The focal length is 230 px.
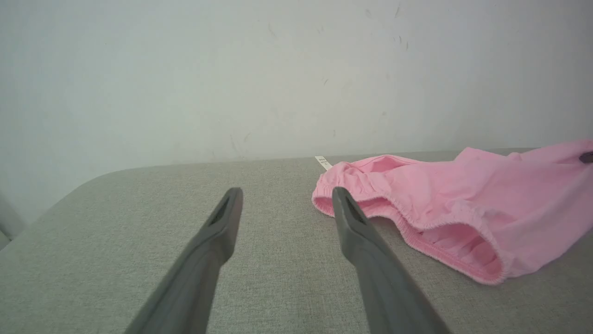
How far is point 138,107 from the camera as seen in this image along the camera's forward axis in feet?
1.758

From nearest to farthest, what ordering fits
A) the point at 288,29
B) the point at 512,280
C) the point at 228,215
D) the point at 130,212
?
1. the point at 228,215
2. the point at 512,280
3. the point at 130,212
4. the point at 288,29

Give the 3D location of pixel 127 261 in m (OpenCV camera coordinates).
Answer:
(-0.174, 0.104, 0.236)

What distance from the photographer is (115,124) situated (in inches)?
21.70

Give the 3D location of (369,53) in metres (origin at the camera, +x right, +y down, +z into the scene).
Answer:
(0.167, -0.241, 0.509)

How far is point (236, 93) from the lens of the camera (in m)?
0.536

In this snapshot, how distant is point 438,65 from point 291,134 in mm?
387

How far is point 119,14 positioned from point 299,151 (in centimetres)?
48.5

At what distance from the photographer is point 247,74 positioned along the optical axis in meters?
0.516

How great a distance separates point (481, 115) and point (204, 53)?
71.3 centimetres

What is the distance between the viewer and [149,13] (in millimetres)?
445

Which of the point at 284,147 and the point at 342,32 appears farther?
the point at 284,147

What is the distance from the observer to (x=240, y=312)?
187 mm

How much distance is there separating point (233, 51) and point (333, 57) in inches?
8.55

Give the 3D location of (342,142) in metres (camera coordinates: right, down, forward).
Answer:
(0.128, -0.050, 0.615)

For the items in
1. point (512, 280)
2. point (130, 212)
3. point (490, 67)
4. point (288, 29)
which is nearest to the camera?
point (512, 280)

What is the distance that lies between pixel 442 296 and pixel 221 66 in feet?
1.752

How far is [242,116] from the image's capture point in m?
0.562

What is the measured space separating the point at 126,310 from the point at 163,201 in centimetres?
16.3

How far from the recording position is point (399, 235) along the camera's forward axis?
0.256 metres

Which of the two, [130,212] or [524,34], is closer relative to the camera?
[130,212]

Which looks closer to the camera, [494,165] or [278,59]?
[494,165]

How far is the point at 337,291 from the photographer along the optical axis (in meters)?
0.198
